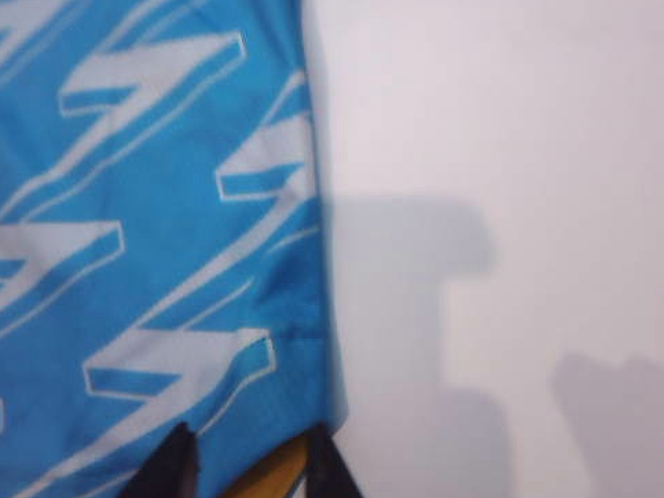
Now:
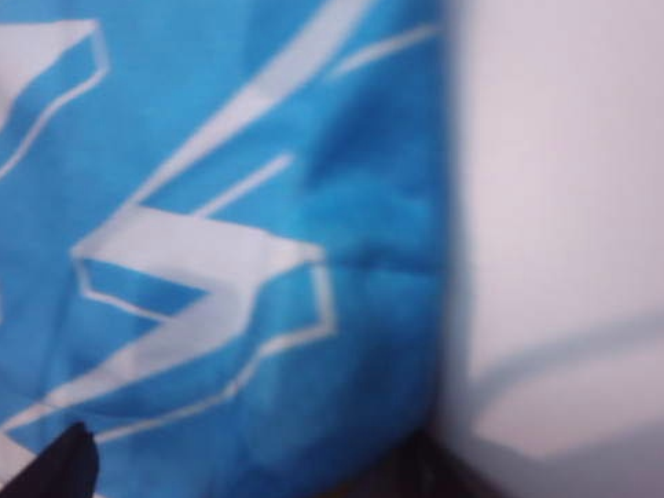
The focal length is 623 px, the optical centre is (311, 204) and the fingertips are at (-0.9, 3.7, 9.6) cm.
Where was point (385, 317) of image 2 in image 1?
[300, 360]
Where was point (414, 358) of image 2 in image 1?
[315, 380]
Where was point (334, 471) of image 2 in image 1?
[276, 438]
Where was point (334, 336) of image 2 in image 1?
[277, 370]
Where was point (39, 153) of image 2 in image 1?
[61, 304]
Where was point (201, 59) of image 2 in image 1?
[189, 243]
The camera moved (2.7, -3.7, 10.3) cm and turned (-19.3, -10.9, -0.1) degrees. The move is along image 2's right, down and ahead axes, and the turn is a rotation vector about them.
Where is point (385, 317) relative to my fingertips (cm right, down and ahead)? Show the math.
Match in image 1: (300, 360)
Lens distortion: small
Without the rotation = (300, 360) rotated by (19.3, 10.9, 0.1) degrees = (419, 147)
Parallax in y = 147 - 317 = -170 px
Pixels from centre = 147 - 204 = -57 px
Depth = (focal length × move down - pixels from centre × move ahead) / parallax = (623 × (-3.7) - (-57) × 10.3) / (-170) = (-2305.1 - (-587.1)) / (-170) = -1718 / (-170) = 10.1 cm
Right of the camera = (x - centre x) × depth / focal length = (385 - 311) × 10.1 / 623 = 1.2 cm
Down from the camera = (y - centre y) × depth / focal length = (317 - 204) × 10.1 / 623 = 1.8 cm
From the fingertips = (right, down, depth) - fingertips = (1.2, 1.8, 10.1) - (-0.9, 3.7, 9.6) = (2.1, -1.9, 0.5) cm
Between the fingers? maybe
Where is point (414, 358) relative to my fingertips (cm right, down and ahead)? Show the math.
Match in image 1: (315, 380)
Lens distortion: small
Without the rotation = (315, 380) rotated by (19.3, 10.9, 0.1) degrees = (434, 166)
Parallax in y = 166 - 358 = -192 px
Pixels from centre = 166 - 204 = -38 px
Depth = (focal length × move down - pixels from centre × move ahead) / parallax = (623 × (-3.7) - (-38) × 10.3) / (-192) = (-2305.1 - (-391.4)) / (-192) = -1913.7 / (-192) = 10.0 cm
Right of the camera = (x - centre x) × depth / focal length = (414 - 311) × 10.0 / 623 = 1.7 cm
Down from the camera = (y - centre y) × depth / focal length = (358 - 204) × 10.0 / 623 = 2.5 cm
From the fingertips = (right, down, depth) - fingertips = (1.7, 2.5, 10.0) - (-0.9, 3.7, 9.6) = (2.6, -1.2, 0.4) cm
Between the fingers? maybe
